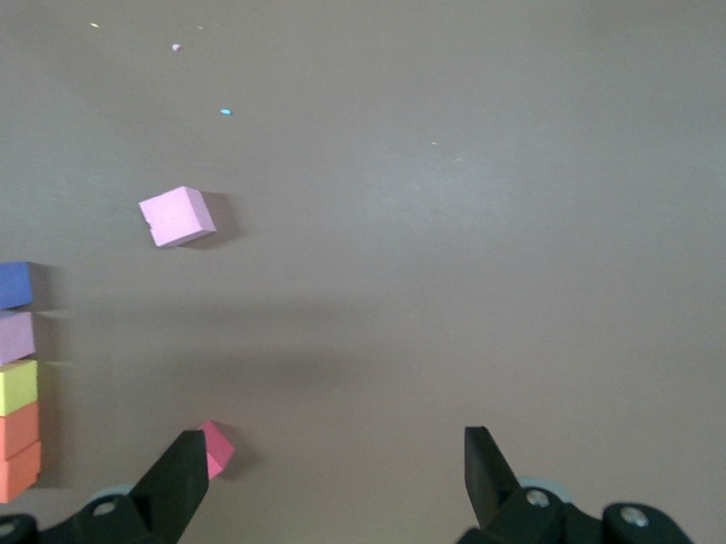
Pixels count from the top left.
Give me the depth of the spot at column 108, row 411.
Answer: About 63.6 cm from the camera.
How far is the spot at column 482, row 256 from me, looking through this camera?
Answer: Close to 61.6 cm.
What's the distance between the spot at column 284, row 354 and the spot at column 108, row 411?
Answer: 27.4 cm
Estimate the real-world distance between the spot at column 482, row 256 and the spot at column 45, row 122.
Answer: Close to 63.2 cm.
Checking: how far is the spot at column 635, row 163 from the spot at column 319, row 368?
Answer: About 52.9 cm.
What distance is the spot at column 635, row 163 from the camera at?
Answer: It's roughly 60.5 cm from the lens.
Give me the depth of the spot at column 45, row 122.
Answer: It's roughly 59.8 cm from the lens.
